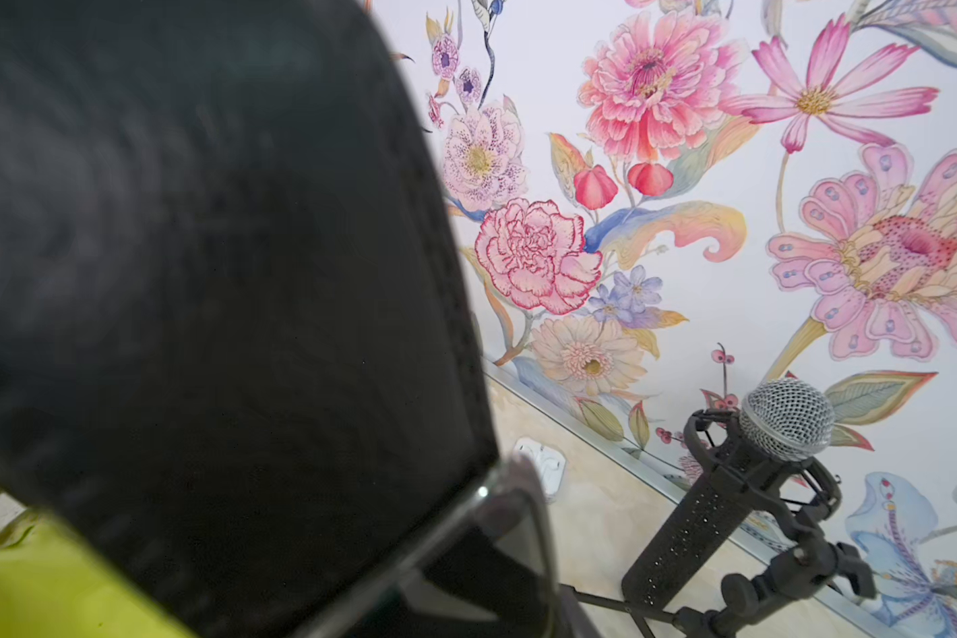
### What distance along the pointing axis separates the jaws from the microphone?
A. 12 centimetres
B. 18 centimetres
B

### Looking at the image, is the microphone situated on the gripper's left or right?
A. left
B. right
B

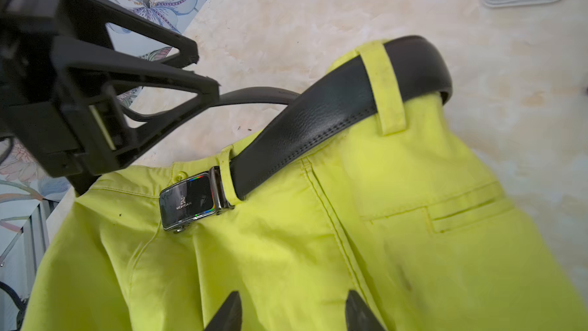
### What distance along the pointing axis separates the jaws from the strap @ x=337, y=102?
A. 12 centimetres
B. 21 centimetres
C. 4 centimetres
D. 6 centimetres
D

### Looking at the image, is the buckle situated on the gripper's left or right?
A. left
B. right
A

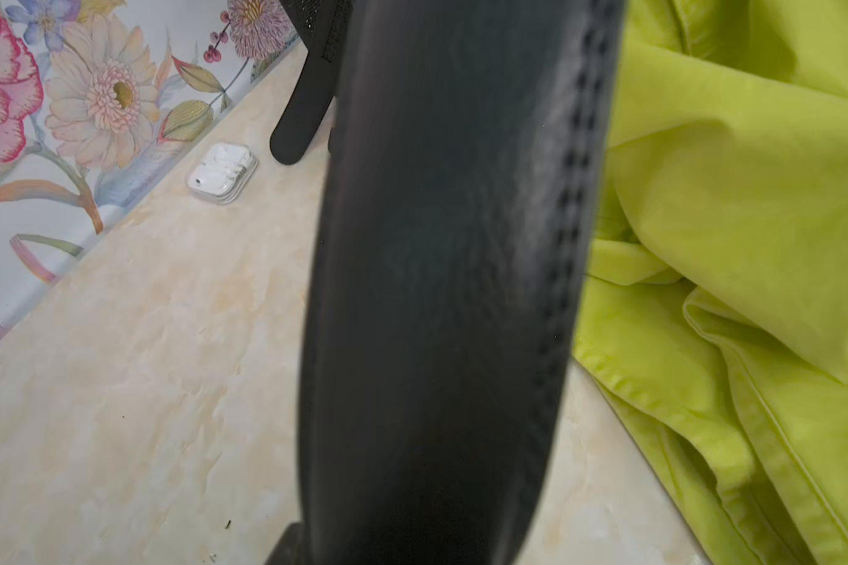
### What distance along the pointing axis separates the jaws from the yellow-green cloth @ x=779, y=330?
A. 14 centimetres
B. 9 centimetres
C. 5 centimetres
B

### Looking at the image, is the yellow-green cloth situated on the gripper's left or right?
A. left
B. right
B

